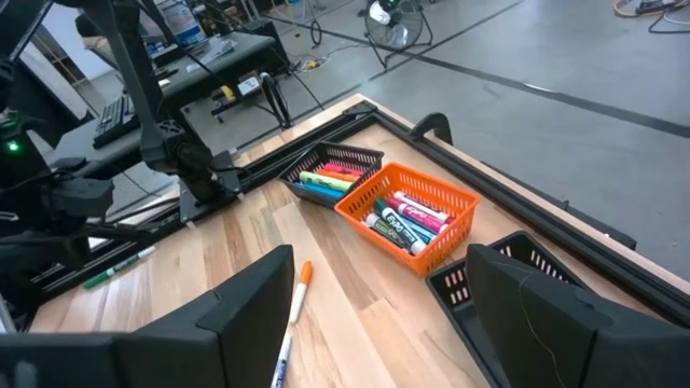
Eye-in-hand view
- Relative to my fingertips, how far to the side is the orange-capped marker located at (307, 271)? A rough figure will do. Use a full sentence.
- The side offset from the fingertips to the orange-capped marker located at (307, 271) works out to 62 millimeters to the left.
- To have my jaws aim straight at the orange-capped marker located at (307, 271), which way in my camera view: up or down? Use a full sentence.
- To line up on the orange-capped marker located at (307, 271), the camera view shows the gripper should go down.
- What's the approach distance from the fingertips to the orange-capped marker located at (307, 271)? A rough figure will do. Use a full sentence.
- To be level with the orange-capped marker located at (307, 271), the gripper must still advance 302 millimeters.
